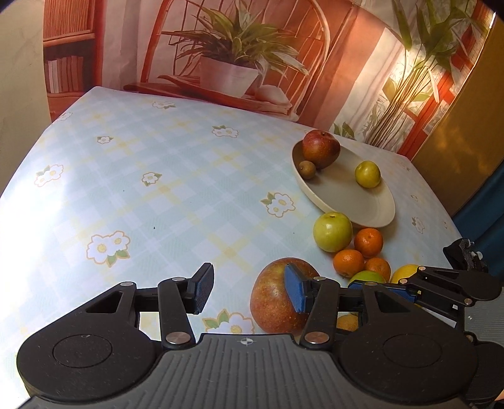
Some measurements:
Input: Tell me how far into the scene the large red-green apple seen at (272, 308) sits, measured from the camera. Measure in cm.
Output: 14.3 centimetres
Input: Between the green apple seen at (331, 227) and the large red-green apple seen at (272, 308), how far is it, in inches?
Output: 5.3 inches
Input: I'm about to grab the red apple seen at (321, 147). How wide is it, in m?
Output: 0.059 metres
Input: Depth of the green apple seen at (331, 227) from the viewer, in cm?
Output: 24.5 centimetres
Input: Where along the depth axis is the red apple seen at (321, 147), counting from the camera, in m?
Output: 0.326 metres
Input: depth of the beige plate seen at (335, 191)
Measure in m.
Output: 0.350 metres
